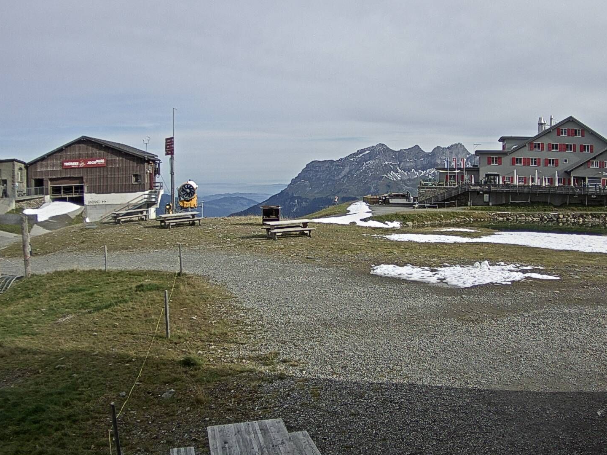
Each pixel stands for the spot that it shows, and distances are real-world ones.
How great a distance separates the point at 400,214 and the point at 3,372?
35.1 metres

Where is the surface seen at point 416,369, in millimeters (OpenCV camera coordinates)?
(1871, 2342, 8495)

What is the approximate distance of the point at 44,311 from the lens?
12.9 meters

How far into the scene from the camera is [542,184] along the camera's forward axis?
6706cm

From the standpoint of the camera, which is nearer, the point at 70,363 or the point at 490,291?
the point at 70,363

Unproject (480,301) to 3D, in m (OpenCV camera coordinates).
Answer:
(4.64, 1.93, 13.37)

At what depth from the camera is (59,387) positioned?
26.4 ft

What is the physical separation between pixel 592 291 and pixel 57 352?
1355 cm

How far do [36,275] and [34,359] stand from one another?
881 cm

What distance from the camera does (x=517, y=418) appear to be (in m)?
6.61

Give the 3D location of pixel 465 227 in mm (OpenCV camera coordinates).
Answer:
(12265, -12, 38602)

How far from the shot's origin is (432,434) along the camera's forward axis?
246 inches

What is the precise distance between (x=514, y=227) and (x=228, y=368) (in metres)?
35.7

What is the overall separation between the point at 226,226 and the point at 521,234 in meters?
18.5

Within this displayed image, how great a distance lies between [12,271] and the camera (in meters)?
18.7

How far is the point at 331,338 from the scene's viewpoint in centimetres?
1028

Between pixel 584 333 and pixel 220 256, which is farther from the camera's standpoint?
pixel 220 256

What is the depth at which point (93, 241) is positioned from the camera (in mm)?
26433

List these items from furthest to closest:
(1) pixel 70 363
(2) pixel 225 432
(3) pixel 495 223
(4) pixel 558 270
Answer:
(3) pixel 495 223, (4) pixel 558 270, (1) pixel 70 363, (2) pixel 225 432

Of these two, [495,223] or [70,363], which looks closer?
[70,363]

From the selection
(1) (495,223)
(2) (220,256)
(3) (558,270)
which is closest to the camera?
(3) (558,270)

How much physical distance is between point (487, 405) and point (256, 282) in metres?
9.88

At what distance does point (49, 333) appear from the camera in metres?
11.0
